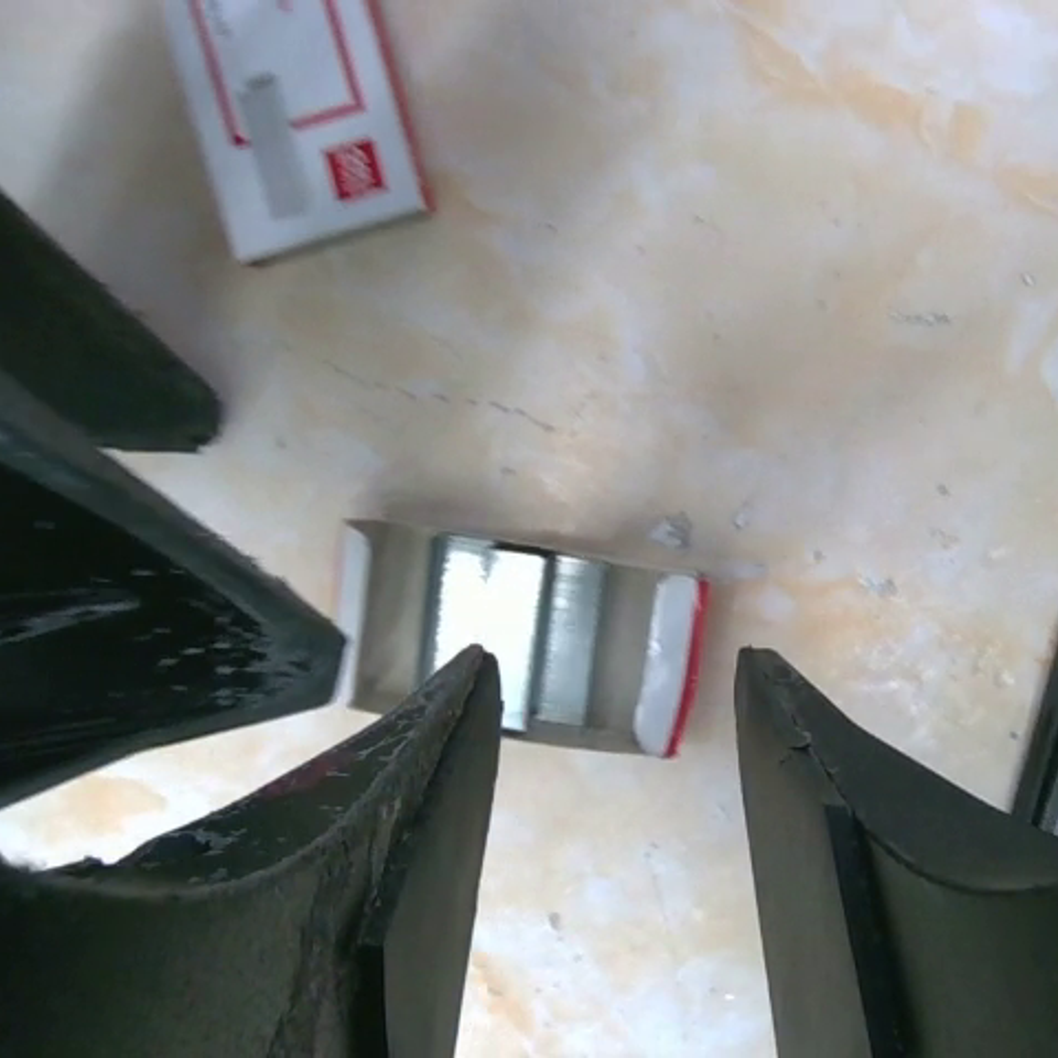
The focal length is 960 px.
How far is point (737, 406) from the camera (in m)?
0.190
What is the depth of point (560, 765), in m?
0.203
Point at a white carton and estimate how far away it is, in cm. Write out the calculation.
Pixel: (285, 65)
Edge pixels: (198, 134), (396, 81)
Apparent size = sqrt((396 - 198)^2 + (134 - 81)^2) = 205 px
Real size ≈ 4.0 cm
Depth = focal length * real size / apparent size = 960 * 4.0 / 205 = 18.7 cm
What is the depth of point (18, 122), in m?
0.194
